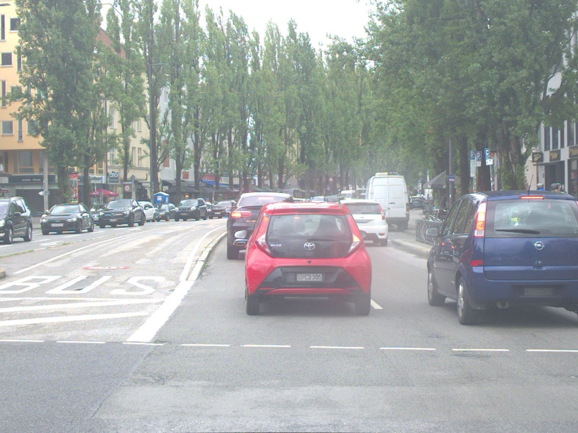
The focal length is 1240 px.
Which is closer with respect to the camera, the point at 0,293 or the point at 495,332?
the point at 495,332

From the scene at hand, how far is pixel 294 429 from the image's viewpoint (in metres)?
8.26

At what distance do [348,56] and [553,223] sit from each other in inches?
1502

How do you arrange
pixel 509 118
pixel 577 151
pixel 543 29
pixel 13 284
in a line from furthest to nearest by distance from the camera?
pixel 577 151
pixel 509 118
pixel 543 29
pixel 13 284

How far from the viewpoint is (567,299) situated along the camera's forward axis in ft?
45.5

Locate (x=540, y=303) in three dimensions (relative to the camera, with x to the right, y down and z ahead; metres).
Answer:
(2.82, 0.97, 13.89)

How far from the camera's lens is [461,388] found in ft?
32.7

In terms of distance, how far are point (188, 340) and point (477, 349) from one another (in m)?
3.09

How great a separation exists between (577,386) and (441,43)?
136 ft

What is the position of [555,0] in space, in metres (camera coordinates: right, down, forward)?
(10.23, -8.23, 47.62)

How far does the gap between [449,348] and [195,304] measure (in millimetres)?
5864

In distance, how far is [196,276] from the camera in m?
23.5

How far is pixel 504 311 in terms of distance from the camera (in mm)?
14394

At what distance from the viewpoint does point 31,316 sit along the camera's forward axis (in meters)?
15.9

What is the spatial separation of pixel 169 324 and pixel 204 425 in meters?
6.65

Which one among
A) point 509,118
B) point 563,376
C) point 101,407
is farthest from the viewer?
point 509,118

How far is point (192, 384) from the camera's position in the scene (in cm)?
1018

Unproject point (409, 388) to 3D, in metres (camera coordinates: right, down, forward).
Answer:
(0.97, 1.37, 9.97)

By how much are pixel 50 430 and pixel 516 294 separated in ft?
23.2

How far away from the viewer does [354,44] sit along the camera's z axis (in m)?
51.8

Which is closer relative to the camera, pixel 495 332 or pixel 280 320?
pixel 495 332

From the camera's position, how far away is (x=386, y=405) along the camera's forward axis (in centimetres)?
917

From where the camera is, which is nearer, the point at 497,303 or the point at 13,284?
the point at 497,303
